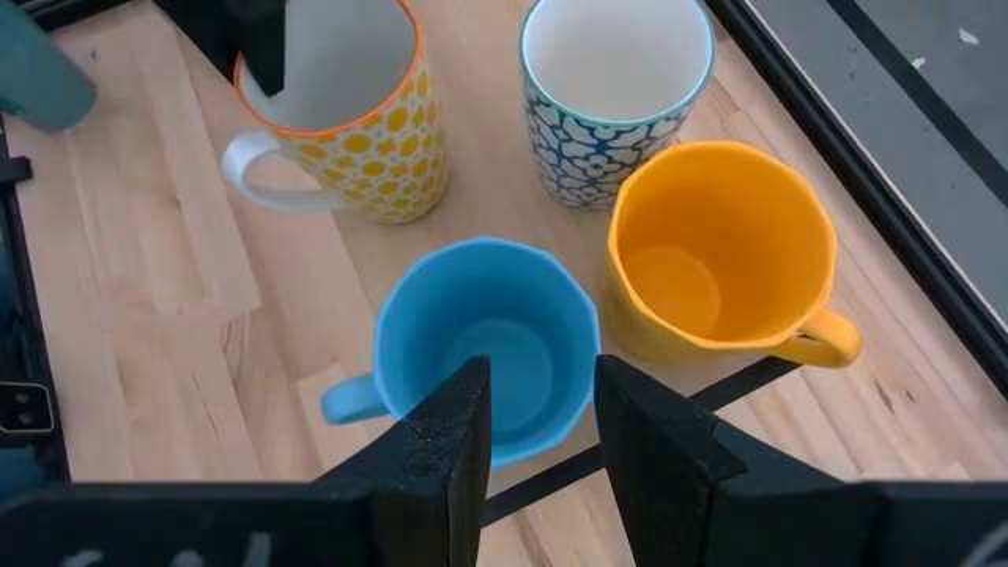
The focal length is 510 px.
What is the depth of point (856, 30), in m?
1.539
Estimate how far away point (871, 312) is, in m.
0.434
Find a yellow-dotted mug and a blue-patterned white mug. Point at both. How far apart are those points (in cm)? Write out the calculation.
Yellow-dotted mug: at (366, 49), depth: about 25.7 cm
Blue-patterned white mug: at (618, 54), depth: about 22.4 cm
Offset in the image plane: about 12.1 cm
Depth offset = 25.7 - 22.4 = 3.3 cm
Straight-line distance = sqrt(offset in the image plane^2 + depth offset^2) = sqrt(12.1^2 + 3.3^2) = 12.5 cm
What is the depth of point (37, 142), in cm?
53.3
